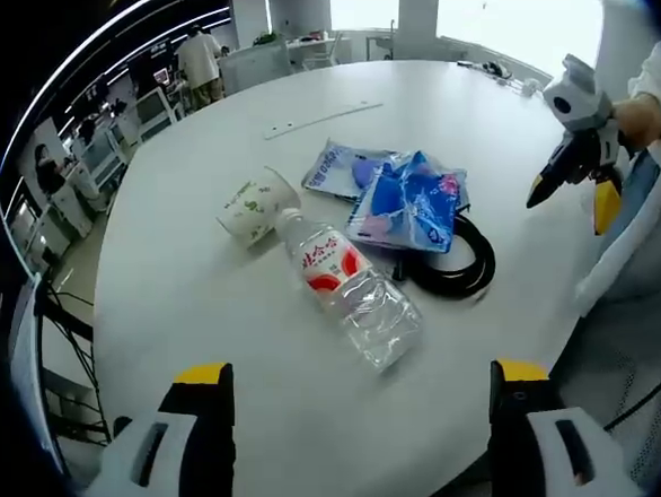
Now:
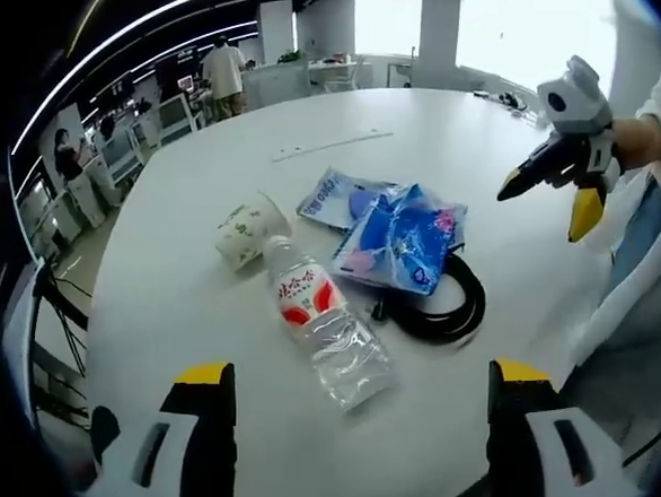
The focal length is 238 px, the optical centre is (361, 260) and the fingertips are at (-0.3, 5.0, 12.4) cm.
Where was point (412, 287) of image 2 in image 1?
[430, 246]
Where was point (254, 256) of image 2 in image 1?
[266, 232]
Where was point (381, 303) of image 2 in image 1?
[400, 264]
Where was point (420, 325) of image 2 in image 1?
[437, 283]
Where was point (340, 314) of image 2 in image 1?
[368, 276]
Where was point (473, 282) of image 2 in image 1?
[481, 241]
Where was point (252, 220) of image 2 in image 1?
[262, 196]
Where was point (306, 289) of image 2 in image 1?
[331, 255]
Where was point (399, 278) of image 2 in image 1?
[417, 239]
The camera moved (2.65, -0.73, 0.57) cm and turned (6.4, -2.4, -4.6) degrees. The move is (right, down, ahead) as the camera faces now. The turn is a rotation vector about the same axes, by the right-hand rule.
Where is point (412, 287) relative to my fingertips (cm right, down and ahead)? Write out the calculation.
In image 1: (430, 246)
Lens distortion: small
With the camera's turn undone = (430, 246) rotated by (-6.4, 2.4, 4.6) degrees = (441, 279)
Parallax in x = 441 - 412 = 29 px
Pixels from centre = 441 - 361 = 80 px
Depth = (focal length * move right - pixels from centre * move ahead) / parallax = (238 * 2.65 - 80 * 0.57) / 29 = (630.7 - 45.6) / 29 = 585.1 / 29 = 20.2 cm
Right of the camera = (x - centre x) * depth / focal length = (412 - 361) * 20.2 / 238 = 4.3 cm
Down from the camera = (y - centre y) * depth / focal length = (287 - 260) * 20.2 / 238 = 2.3 cm
From the fingertips = (right, down, depth) - fingertips = (4.3, 2.3, 20.2) - (-0.3, 5.0, 12.4) = (4.6, -2.7, 7.8) cm
Between the fingers? no
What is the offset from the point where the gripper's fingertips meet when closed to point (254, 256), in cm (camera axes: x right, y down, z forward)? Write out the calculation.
In image 1: (266, 232)
Lens distortion: small
With the camera's turn undone = (266, 232) rotated by (-6.4, 2.4, 4.6) degrees = (280, 252)
Parallax in x = 280 - 254 = 26 px
Pixels from centre = 280 - 361 = -81 px
Depth = (focal length * move right - pixels from centre * move ahead) / parallax = (238 * 2.65 - (-81) * 0.57) / 26 = (630.7 - (-46.17)) / 26 = 676.87 / 26 = 26.0 cm
Right of the camera ≈ -12.6 cm
Down from the camera ≈ -0.4 cm
From the fingertips = (right, down, depth) - fingertips = (-12.6, -0.4, 26.0) - (-0.3, 5.0, 12.4) = (-12.3, -5.4, 13.6) cm
Between the fingers? no
